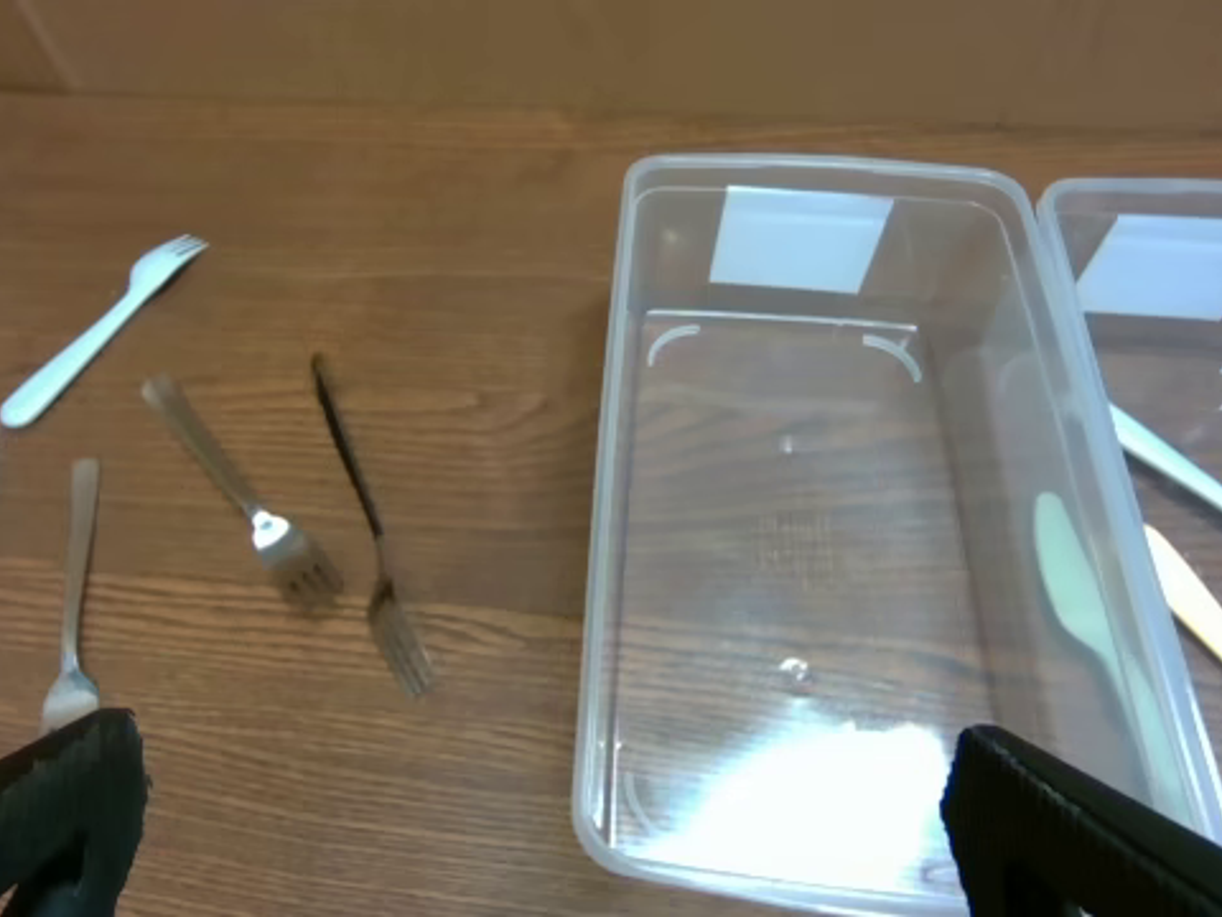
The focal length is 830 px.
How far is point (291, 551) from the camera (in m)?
0.396
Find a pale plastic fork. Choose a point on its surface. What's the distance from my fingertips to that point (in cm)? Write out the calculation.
Where the fingertips would meet: at (541, 754), depth ≈ 9.5 cm
Pale plastic fork: at (171, 255), depth ≈ 50.1 cm
Ahead = object depth − fingertip depth = 50.1 − 9.5 = 40.6 cm
Right of the fingertips ≈ -22.9 cm
Down from the fingertips ≈ -15.9 cm
Total distance = √(ahead² + right² + down²) = √(40.6² + (-22.9)² + (-15.9)²) = 49.3 cm
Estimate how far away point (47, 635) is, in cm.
37.9
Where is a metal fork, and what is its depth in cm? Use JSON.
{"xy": [296, 561], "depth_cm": 39.3}
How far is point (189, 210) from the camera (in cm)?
53.5
